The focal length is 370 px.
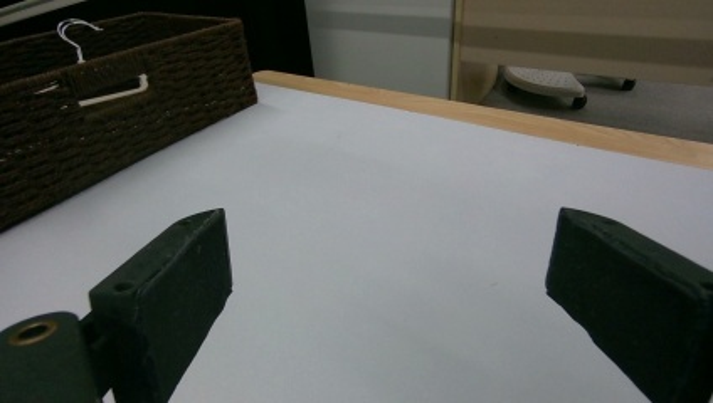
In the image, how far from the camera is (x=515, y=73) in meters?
1.79

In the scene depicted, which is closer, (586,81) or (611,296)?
(611,296)

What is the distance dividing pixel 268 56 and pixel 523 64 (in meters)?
0.98

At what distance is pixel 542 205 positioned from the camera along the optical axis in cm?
31.5

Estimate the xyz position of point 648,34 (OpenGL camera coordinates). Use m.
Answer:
(0.883, 0.505, -1.096)

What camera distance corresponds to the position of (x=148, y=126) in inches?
17.31

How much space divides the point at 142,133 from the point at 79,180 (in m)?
0.08

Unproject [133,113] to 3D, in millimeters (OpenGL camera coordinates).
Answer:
(-257, 102, -421)

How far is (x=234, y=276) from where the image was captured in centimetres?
28.7

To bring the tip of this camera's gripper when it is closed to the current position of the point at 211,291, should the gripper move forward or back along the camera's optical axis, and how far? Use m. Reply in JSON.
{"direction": "back", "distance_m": 0.027}

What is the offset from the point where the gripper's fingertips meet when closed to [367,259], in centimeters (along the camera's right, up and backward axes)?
(0.0, -3.9, -17.5)

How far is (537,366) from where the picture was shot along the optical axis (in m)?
0.21

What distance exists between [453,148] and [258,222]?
0.22m

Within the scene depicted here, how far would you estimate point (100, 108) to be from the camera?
0.39 meters

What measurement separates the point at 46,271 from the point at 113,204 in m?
0.09

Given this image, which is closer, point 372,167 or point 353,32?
point 372,167

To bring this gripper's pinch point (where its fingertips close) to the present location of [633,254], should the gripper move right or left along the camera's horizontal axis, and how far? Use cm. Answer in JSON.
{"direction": "right", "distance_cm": 4.7}

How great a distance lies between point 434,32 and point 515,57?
1.054 feet

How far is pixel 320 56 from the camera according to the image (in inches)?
70.18

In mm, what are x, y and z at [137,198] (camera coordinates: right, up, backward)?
(-232, 2, -385)

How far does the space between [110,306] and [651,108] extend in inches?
83.81

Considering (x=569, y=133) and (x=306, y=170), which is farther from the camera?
(x=569, y=133)

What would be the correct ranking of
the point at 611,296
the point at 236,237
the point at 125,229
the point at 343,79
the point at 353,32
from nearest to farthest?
the point at 611,296 < the point at 236,237 < the point at 125,229 < the point at 353,32 < the point at 343,79

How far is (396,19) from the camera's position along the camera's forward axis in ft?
4.85

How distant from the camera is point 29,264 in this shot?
0.32 m

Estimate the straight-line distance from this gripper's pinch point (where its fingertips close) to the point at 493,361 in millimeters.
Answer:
152

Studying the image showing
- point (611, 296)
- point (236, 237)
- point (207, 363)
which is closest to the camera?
point (611, 296)
